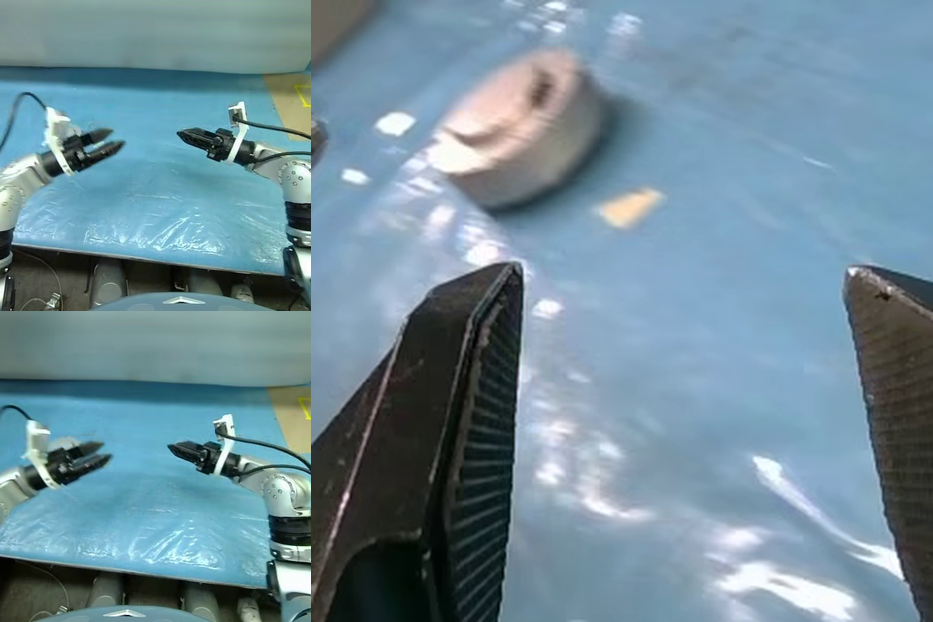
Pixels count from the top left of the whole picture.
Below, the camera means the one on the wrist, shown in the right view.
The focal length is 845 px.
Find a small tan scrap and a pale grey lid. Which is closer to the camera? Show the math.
Small tan scrap: at (628, 204), depth ≈ 36.9 cm
Pale grey lid: at (505, 107), depth ≈ 41.7 cm
Depths: 36.9 < 41.7
Closer to the camera: small tan scrap
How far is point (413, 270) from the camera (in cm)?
44.1
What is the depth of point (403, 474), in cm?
6.5
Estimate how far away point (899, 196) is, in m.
0.276
